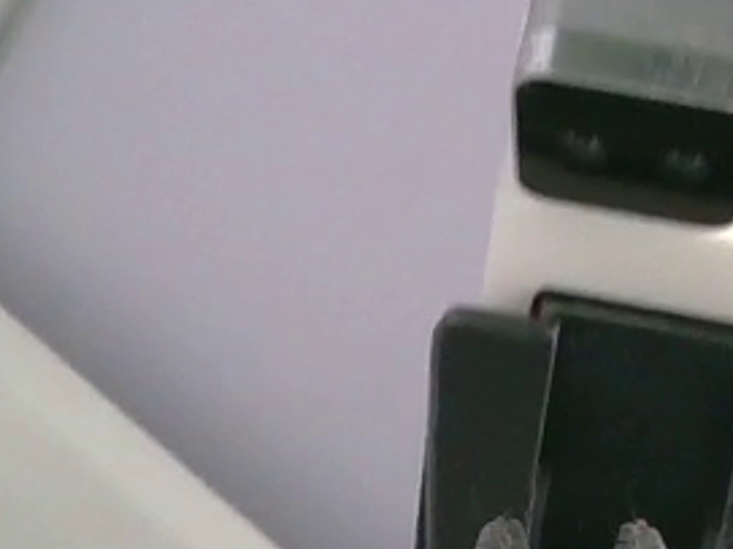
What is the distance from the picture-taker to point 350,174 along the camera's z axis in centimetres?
78.3

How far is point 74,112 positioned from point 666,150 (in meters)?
0.712

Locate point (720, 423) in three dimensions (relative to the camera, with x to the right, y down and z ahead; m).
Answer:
(0.061, 0.025, 0.194)

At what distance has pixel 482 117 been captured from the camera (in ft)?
2.457

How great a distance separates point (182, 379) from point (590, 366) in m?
0.652

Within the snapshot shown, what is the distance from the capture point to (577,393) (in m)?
0.199

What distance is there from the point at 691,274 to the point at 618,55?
0.145 ft

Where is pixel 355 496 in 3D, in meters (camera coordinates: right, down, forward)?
(-0.005, 0.149, 0.782)

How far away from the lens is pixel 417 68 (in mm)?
764

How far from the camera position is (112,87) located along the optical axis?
845 millimetres

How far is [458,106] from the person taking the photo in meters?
0.755

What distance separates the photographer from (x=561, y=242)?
0.213 meters

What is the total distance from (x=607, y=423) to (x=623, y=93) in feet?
0.185

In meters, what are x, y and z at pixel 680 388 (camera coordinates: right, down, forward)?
(0.054, 0.019, 0.196)

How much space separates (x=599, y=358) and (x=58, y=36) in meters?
0.723

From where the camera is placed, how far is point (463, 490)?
19.8 centimetres

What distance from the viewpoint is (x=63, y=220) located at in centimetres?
86.1
